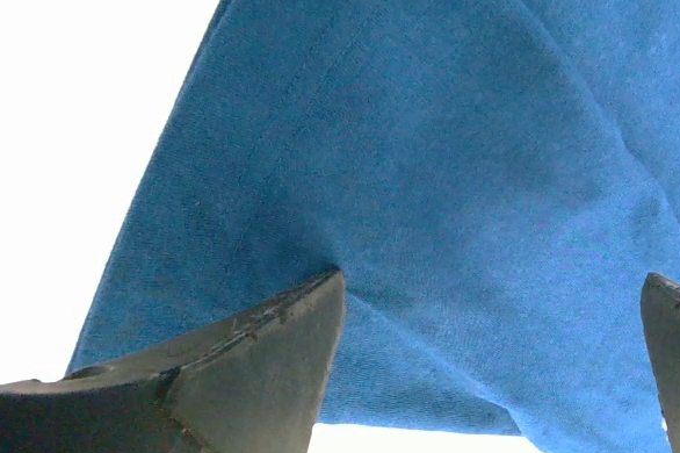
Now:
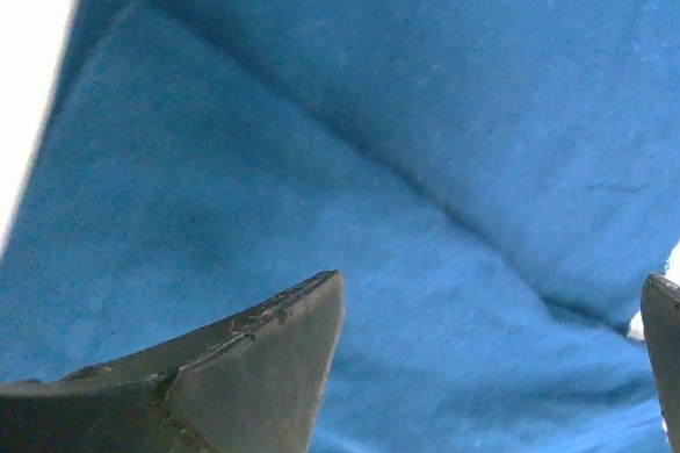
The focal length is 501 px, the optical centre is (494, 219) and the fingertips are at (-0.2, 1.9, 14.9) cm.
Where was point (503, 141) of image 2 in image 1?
out of view
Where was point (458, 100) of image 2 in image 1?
[654, 6]
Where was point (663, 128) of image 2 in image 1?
out of view
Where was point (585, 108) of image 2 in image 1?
out of view
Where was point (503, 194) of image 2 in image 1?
[671, 126]
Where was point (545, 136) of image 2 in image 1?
out of view
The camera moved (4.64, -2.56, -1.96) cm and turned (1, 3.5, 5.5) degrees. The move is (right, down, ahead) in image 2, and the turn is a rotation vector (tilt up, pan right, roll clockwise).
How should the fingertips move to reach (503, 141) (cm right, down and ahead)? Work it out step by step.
In image 1: out of view, so can't triangulate
Depth by eye ≈ 19.5 cm
Right of the camera = (x - centre x) · depth / focal length = (503 - 494) · 19.5 / 501 = 0.4 cm
Down from the camera = (y - centre y) · depth / focal length = (141 - 219) · 19.5 / 501 = -3.0 cm
From the fingertips = (right, down, depth) - fingertips = (0.4, -3.0, 19.5) - (-0.2, 1.9, 14.9) = (0.6, -4.9, 4.6) cm
If I closed now, would that point be between the fingertips? no
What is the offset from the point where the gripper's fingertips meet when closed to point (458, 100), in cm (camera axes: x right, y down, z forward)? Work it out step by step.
In image 1: (654, 6)
Lens distortion: small
With the camera's turn undone = (654, 6) rotated by (-1, -3.5, -5.5) degrees = (600, 7)
Disparity in x = 600 - 458 = 142 px
Pixels from centre = 600 - 494 = 106 px
Depth = (focal length · move right - pixels from centre · move ahead) / disparity = (501 · 4.64 - 106 · (-1.96)) / 142 = (2324.64 - (-207.76)) / 142 = 2532.4 / 142 = 17.8 cm
Right of the camera = (x - centre x) · depth / focal length = (458 - 494) · 17.8 / 501 = -1.3 cm
Down from the camera = (y - centre y) · depth / focal length = (100 - 219) · 17.8 / 501 = -4.2 cm
From the fingertips = (right, down, depth) - fingertips = (-1.3, -4.2, 17.8) - (-0.2, 1.9, 14.9) = (-1.1, -6.1, 2.9) cm
If I closed now, would that point be between the fingertips? no
